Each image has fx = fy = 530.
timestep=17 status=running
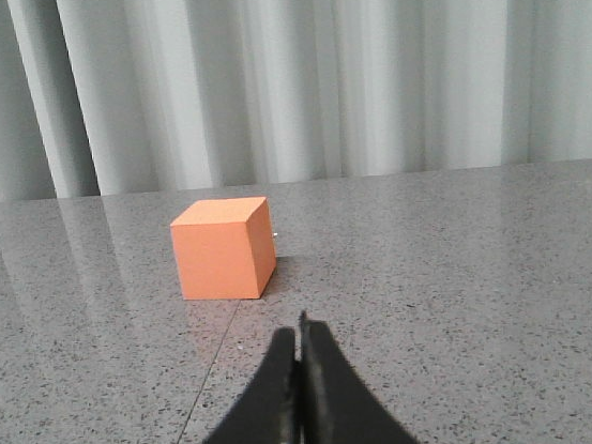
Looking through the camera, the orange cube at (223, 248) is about 39cm away.
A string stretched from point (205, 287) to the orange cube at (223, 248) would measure 4cm.
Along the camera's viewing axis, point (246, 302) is 39cm out.
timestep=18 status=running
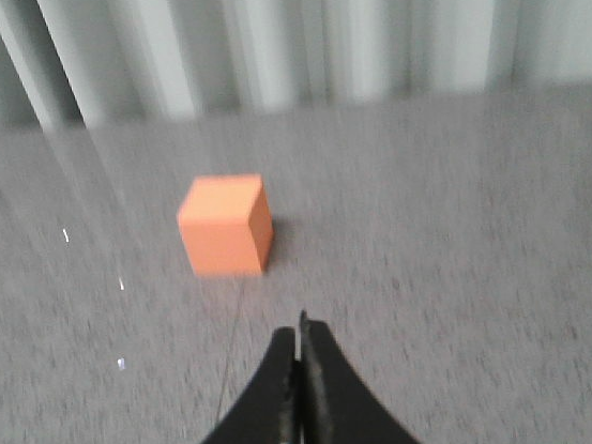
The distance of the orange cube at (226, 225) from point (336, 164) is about 20cm.
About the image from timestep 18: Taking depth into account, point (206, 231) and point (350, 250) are 13cm apart.
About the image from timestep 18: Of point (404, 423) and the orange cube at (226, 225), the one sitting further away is the orange cube at (226, 225).
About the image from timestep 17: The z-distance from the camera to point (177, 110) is 70cm.
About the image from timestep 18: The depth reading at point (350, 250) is 46cm.
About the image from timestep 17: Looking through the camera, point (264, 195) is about 67cm away.
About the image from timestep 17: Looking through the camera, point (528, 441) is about 24cm away.
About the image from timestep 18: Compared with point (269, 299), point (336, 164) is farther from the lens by 15cm.
